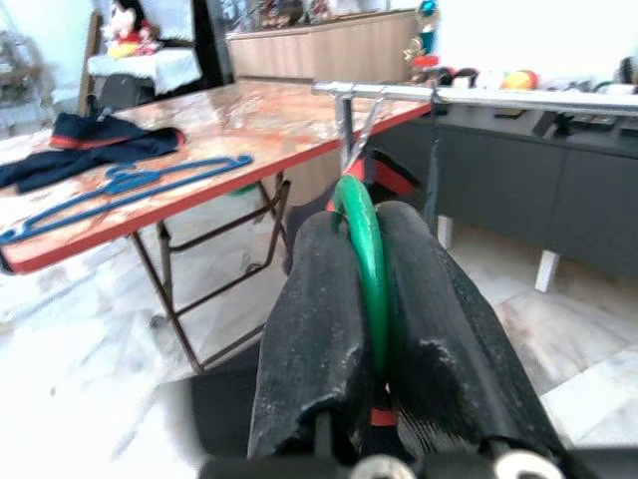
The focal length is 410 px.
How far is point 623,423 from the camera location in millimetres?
949

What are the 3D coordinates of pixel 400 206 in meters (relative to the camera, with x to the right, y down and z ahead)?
(0.017, -0.006, 0.085)

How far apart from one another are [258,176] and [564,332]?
3.473ft

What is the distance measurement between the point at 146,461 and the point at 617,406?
3.856 feet

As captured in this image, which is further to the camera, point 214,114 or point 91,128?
point 214,114

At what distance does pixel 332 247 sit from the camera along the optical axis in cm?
7.1

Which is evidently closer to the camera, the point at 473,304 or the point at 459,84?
the point at 473,304

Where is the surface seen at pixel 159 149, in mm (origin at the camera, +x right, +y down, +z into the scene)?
(-324, -176, 814)

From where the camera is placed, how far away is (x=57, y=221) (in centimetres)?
59.0

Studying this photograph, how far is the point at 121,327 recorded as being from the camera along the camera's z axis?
1418 millimetres

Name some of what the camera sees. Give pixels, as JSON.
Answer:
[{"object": "green hanger", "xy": [361, 225]}]

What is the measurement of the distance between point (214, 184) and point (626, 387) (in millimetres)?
1131

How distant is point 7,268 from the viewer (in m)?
0.534

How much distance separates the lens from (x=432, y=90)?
564 mm

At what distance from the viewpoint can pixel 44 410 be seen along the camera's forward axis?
1.151 metres

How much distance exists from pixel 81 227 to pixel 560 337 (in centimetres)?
126.6

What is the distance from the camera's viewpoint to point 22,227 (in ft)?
1.951

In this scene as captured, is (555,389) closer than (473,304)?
No
